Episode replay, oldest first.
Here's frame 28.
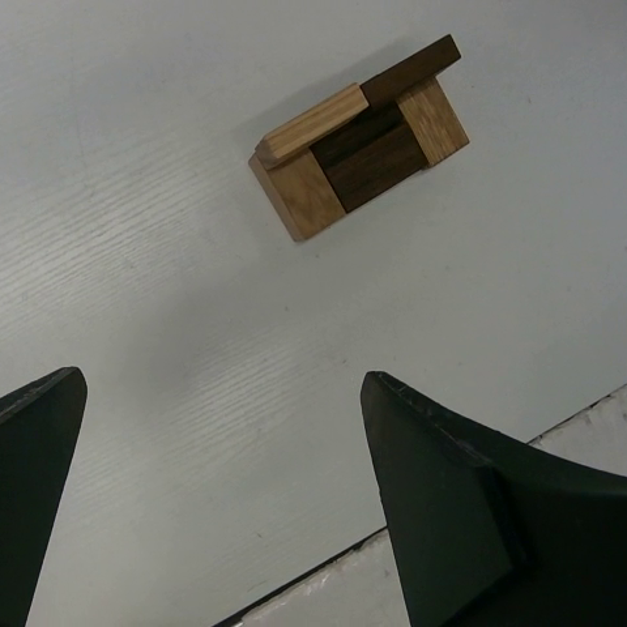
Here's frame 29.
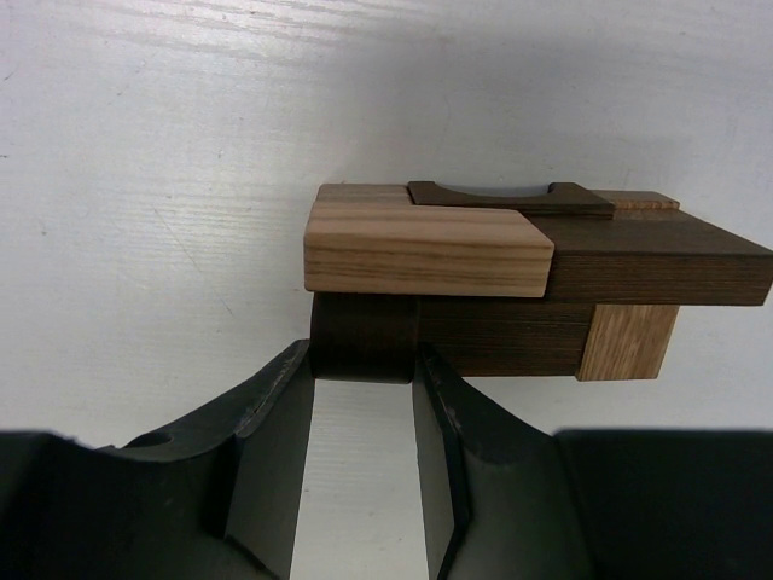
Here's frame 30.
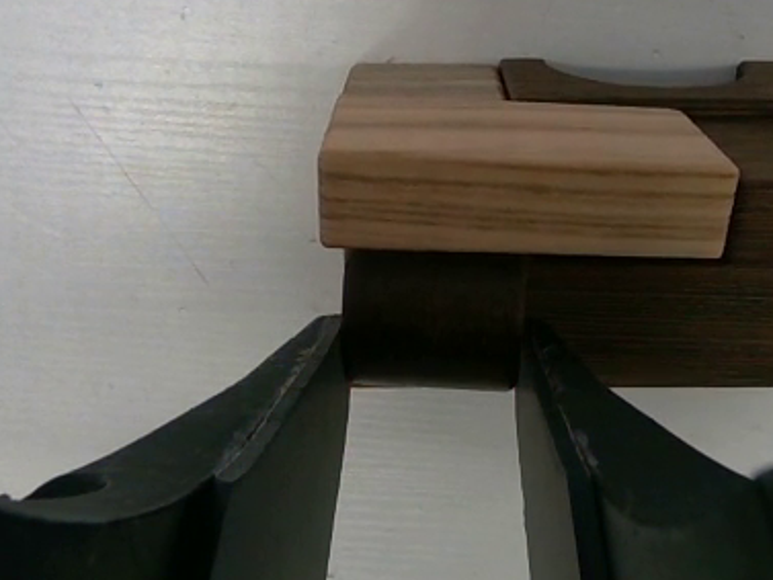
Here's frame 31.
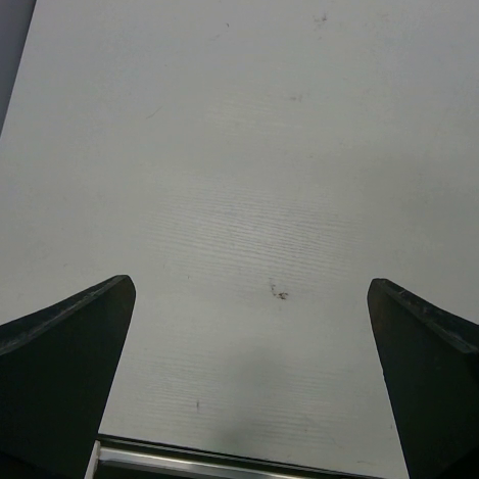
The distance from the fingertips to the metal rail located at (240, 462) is 24.8cm.
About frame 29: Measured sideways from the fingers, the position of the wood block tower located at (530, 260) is 4.1cm to the right.
